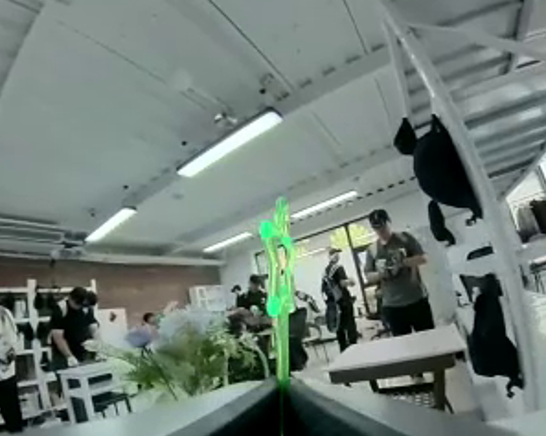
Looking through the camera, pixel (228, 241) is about 17.1 ft away.
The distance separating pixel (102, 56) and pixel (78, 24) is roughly 1.1 ft.
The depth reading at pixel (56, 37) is 5.1 ft.
